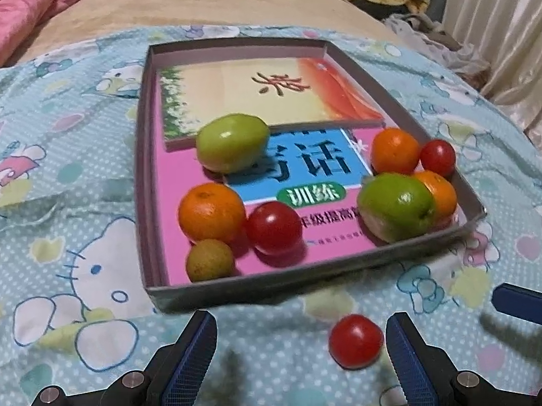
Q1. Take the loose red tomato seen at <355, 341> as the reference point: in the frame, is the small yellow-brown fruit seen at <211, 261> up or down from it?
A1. up

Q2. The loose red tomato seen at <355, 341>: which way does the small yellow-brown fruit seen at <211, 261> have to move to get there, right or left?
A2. right

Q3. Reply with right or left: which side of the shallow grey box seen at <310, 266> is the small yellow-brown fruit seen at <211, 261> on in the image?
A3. left

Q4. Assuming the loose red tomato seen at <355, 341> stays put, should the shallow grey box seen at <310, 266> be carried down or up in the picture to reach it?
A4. down

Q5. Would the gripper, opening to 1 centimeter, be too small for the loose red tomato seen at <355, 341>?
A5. yes

